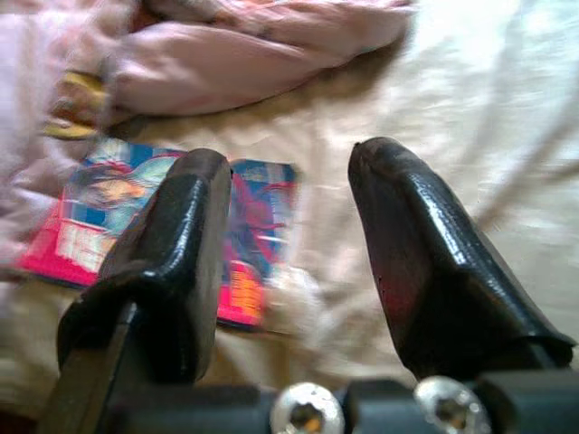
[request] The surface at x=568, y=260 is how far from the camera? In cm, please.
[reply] approx. 25.6 centimetres
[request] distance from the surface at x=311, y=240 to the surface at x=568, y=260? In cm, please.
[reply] approx. 18.4 centimetres
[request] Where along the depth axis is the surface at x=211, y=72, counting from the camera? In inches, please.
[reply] approx. 12.8 inches
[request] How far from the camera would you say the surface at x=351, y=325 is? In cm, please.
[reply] approx. 23.3 centimetres
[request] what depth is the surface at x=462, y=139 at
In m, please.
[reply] approx. 0.322 metres
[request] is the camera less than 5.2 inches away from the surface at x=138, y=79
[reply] no
